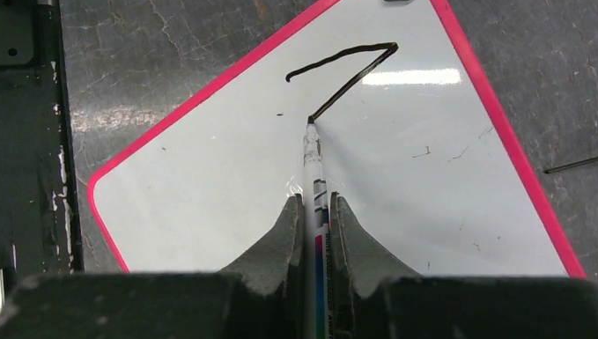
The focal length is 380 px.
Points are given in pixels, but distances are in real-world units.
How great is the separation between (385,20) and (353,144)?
0.191 ft

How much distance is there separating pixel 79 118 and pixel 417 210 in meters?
0.281

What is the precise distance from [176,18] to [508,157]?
29.4cm

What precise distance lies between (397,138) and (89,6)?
294 millimetres

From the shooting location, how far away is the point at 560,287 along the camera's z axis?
0.033 metres

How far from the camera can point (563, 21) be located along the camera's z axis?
391 millimetres

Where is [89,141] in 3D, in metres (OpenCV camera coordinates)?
(-0.170, -0.023, 0.320)

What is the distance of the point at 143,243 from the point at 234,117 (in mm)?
125

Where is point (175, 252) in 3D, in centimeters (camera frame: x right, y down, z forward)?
(-8.2, 5.5, 26.2)

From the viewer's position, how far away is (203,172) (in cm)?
23.2

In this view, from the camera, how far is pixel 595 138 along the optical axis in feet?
1.279

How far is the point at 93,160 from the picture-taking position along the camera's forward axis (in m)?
0.320

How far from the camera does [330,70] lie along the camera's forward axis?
17.9 centimetres

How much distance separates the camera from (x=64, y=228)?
315 mm

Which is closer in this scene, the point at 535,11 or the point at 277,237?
the point at 277,237

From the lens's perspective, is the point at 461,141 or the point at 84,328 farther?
the point at 461,141

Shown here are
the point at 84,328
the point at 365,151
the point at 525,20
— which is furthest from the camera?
the point at 525,20

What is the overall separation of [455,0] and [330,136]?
11.11 inches

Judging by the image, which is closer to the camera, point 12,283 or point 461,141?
point 461,141

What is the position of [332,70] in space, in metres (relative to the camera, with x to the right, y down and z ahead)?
(0.016, -0.047, 0.178)

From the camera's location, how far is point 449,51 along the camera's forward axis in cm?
15.3

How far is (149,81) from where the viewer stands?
0.329m

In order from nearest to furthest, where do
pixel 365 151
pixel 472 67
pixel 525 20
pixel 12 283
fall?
pixel 472 67
pixel 365 151
pixel 12 283
pixel 525 20
